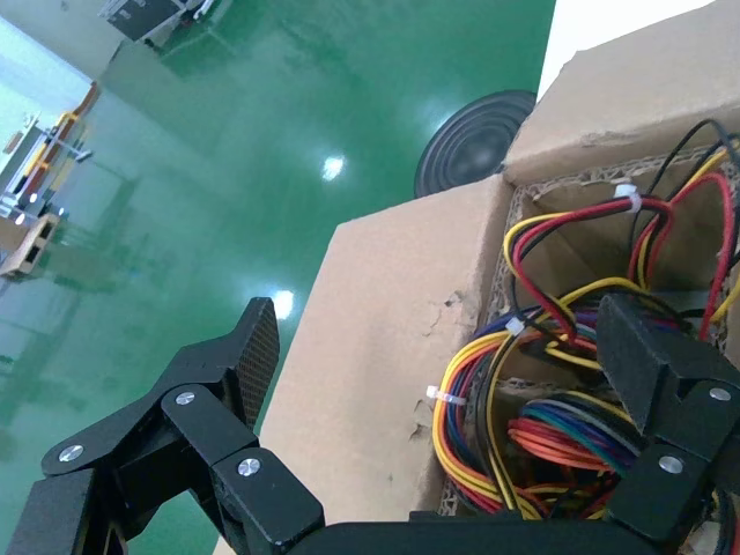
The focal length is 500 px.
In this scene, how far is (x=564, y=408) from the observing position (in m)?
0.161

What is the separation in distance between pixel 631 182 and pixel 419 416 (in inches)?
5.00

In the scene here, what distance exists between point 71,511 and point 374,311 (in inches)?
7.03

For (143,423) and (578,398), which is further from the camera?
(578,398)

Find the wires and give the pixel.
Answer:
(537, 439)

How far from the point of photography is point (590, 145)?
20.1cm

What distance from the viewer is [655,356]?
4.49 inches

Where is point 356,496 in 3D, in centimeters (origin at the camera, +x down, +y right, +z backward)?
(8.9, -0.5, -20.3)

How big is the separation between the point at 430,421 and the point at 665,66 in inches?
7.02

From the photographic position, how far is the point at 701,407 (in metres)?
0.094

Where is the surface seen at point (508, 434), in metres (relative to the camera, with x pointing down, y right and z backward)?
(0.057, 0.051, -0.180)

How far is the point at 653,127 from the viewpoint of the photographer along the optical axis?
0.184 metres

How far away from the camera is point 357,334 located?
0.253 metres

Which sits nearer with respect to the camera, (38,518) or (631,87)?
(38,518)

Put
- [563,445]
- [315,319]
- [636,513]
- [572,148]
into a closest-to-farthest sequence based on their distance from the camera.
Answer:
[636,513] → [563,445] → [572,148] → [315,319]

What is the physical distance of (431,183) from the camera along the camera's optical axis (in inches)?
39.56

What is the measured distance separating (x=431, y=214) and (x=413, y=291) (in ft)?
0.145

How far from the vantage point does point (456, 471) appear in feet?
0.577
